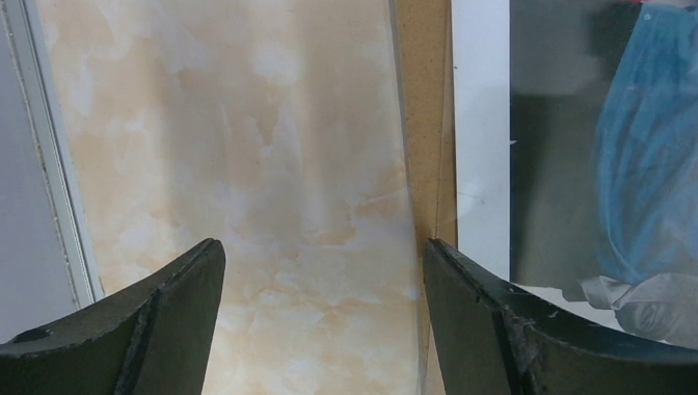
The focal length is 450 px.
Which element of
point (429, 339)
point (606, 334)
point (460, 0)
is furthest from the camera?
point (429, 339)

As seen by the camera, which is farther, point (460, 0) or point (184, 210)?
point (184, 210)

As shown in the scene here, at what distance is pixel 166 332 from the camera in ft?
0.306

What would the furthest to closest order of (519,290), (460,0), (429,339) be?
(429,339), (460,0), (519,290)

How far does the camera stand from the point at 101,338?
0.069m

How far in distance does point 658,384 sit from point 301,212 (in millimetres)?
122

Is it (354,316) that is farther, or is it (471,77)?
(354,316)

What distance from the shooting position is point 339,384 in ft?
0.579

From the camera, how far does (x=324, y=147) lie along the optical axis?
152mm

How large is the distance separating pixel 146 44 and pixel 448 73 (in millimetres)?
103

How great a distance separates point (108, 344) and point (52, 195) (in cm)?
20.2

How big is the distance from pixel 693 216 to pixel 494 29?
0.269 ft

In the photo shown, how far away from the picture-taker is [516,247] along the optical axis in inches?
5.91

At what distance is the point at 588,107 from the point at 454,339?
79 mm

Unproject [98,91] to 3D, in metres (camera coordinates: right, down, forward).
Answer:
(-0.093, -0.039, 0.160)

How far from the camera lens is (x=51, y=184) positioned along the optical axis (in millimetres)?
226

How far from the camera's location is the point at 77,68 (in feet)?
0.521

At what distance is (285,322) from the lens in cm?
17.3

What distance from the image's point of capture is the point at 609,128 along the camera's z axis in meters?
0.136

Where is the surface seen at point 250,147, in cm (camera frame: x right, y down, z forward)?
(-3.5, -1.8, 15.6)

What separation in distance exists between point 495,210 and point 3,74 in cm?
22.4

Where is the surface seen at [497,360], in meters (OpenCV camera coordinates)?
(0.029, 0.032, 0.091)

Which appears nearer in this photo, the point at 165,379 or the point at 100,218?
the point at 165,379
